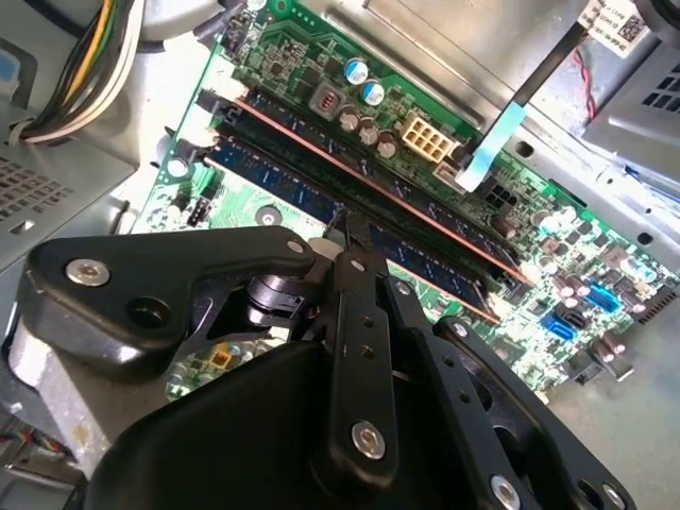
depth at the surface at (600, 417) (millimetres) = 220
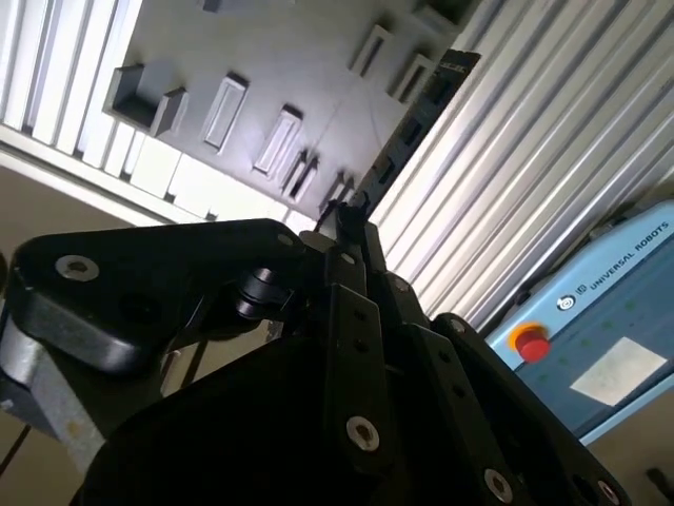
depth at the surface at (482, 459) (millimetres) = 65
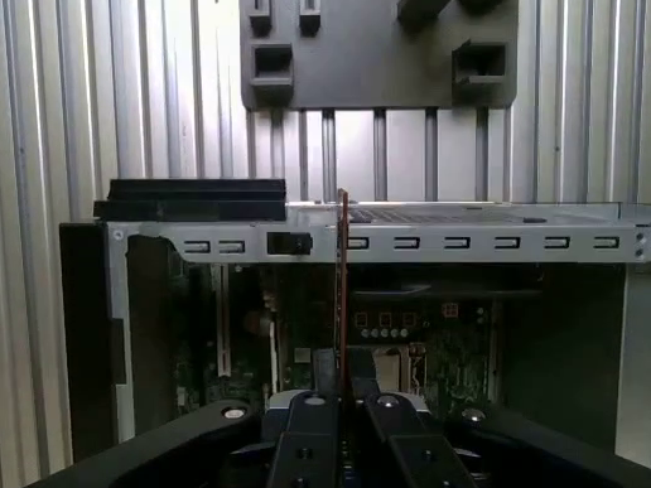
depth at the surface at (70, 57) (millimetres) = 360
